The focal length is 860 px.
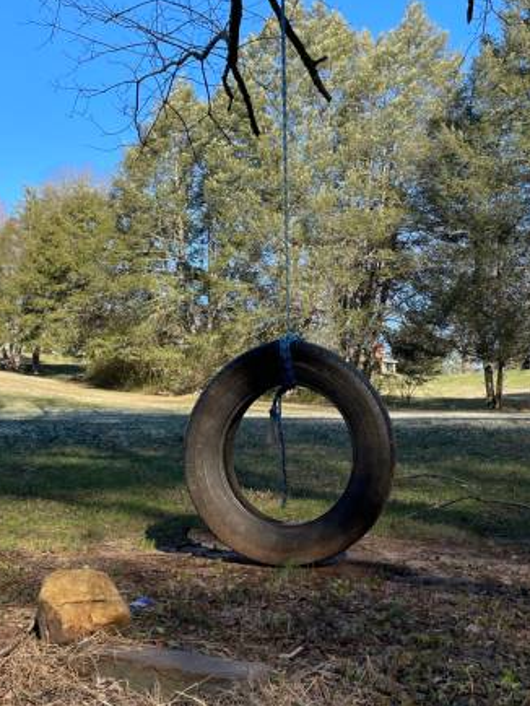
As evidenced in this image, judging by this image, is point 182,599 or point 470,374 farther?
point 470,374

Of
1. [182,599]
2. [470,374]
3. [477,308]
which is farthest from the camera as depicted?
[470,374]

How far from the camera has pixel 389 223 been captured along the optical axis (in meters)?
29.5

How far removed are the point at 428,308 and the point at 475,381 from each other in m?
18.6

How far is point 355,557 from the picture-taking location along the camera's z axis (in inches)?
217

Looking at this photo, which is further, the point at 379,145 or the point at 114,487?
the point at 379,145

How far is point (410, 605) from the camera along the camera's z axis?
169 inches

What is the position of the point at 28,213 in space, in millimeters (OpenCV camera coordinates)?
(-12021, -7077, 44300)

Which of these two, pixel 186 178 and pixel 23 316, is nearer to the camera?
pixel 186 178

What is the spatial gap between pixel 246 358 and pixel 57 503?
9.20 feet

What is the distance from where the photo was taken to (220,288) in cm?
3062

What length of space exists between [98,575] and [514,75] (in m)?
24.4

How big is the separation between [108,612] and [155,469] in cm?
582

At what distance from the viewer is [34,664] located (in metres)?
3.24

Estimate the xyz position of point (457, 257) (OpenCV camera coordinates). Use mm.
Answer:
(6220, -3074, 27652)

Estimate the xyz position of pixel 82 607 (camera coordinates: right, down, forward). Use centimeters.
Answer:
(-77, 107, 366)

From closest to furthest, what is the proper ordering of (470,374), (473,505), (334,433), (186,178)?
(473,505) → (334,433) → (186,178) → (470,374)

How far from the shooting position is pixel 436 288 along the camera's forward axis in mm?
28040

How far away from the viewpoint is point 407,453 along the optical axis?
11.2m

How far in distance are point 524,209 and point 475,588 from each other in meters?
22.5

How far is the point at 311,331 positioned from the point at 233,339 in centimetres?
275

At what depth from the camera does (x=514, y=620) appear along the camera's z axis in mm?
4061

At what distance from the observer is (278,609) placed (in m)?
4.25
